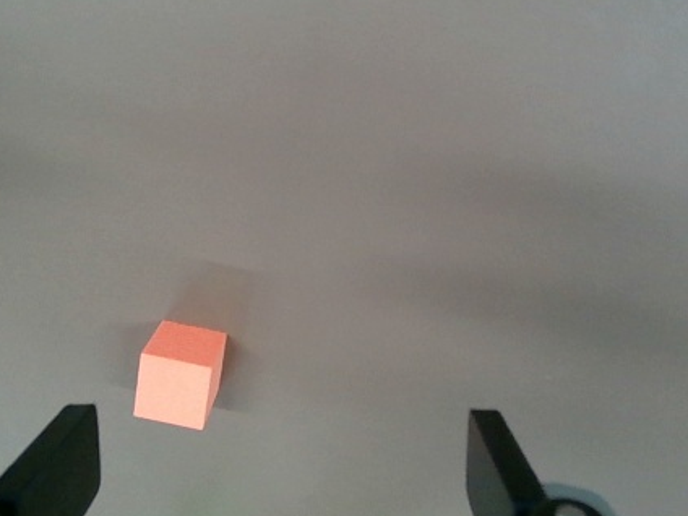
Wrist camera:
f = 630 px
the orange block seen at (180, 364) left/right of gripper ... left
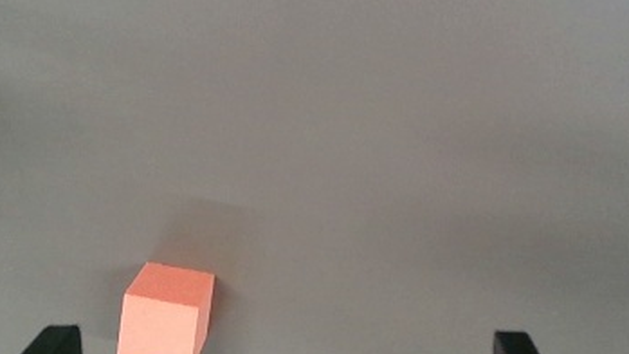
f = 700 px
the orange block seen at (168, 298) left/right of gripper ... left
